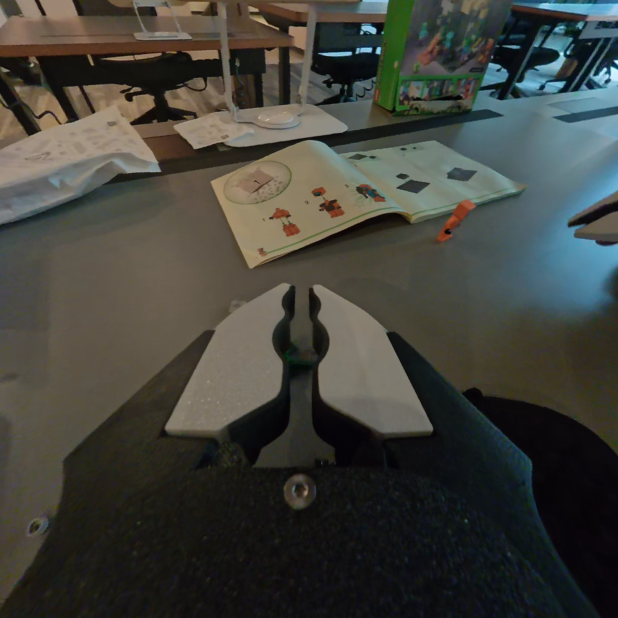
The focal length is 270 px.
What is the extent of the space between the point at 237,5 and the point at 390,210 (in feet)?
8.764

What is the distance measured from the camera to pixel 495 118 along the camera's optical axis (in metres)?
0.554

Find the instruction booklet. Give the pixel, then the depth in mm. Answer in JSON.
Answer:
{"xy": [331, 194], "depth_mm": 296}

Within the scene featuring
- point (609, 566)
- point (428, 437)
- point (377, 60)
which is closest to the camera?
point (428, 437)

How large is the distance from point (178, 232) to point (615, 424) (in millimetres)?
382

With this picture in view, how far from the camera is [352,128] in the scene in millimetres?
484

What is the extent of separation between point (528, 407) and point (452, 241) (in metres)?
0.182

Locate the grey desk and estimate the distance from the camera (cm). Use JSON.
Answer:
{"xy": [123, 298], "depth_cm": 22.2}

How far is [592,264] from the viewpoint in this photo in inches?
10.94

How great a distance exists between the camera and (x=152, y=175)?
1.141ft

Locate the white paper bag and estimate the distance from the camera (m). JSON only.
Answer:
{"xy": [60, 163], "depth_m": 0.265}

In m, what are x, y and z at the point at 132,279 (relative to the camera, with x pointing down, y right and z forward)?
(-0.027, -0.157, 0.235)

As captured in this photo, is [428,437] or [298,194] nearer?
[428,437]

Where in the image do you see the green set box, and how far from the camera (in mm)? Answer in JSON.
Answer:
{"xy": [435, 48], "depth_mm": 479}

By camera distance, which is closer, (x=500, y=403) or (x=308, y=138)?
(x=500, y=403)

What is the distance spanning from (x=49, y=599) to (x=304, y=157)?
382 millimetres

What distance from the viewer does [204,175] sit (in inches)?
13.95

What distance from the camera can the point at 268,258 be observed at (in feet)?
0.826

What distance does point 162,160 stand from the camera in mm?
374

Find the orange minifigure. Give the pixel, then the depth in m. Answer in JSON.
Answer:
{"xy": [454, 222], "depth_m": 0.270}

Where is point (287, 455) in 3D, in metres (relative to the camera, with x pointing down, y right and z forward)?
(0.085, -0.013, 0.158)

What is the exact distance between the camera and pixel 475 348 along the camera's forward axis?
0.687 ft
